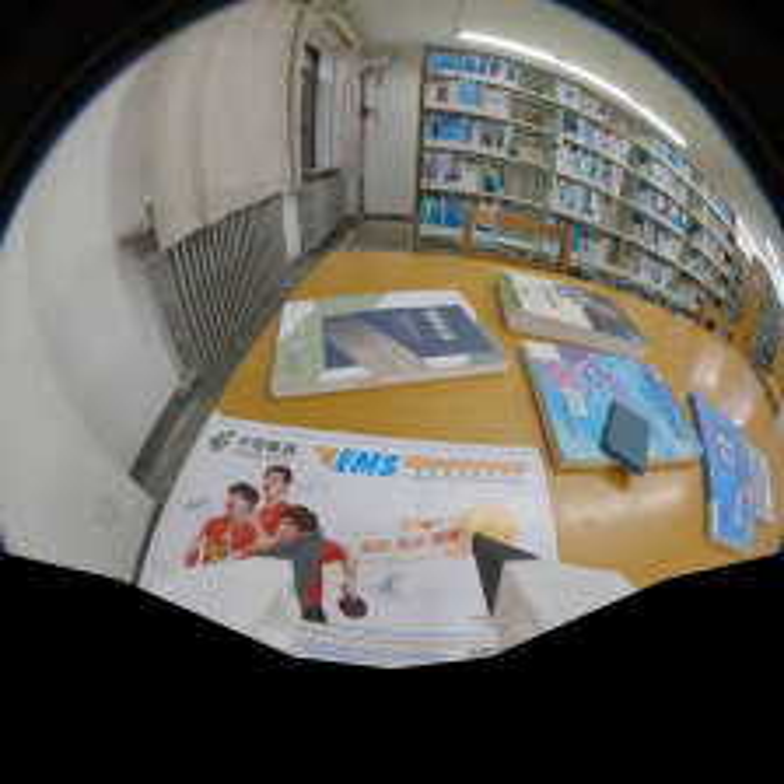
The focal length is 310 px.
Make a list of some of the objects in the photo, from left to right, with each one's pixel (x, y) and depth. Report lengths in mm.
- metal radiator: [208, 285]; 1148 mm
- metal radiator: [323, 208]; 2619 mm
- book: [393, 337]; 350 mm
- wooden chair: [502, 218]; 792 mm
- book: [533, 306]; 402 mm
- book: [575, 390]; 298 mm

